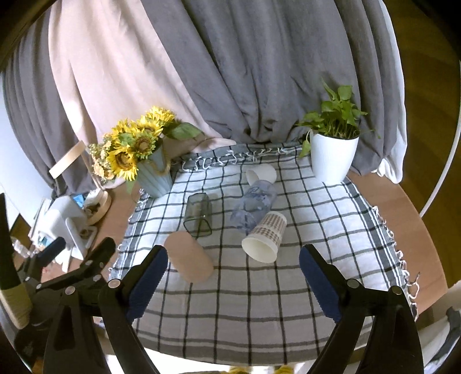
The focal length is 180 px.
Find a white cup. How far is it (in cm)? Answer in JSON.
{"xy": [261, 244], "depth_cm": 31.0}
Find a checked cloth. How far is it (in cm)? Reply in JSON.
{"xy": [255, 313], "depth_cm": 27.0}
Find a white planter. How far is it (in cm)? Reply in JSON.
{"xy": [332, 155], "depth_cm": 38.7}
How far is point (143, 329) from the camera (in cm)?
26.2
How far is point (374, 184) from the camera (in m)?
0.42
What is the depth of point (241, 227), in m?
0.41
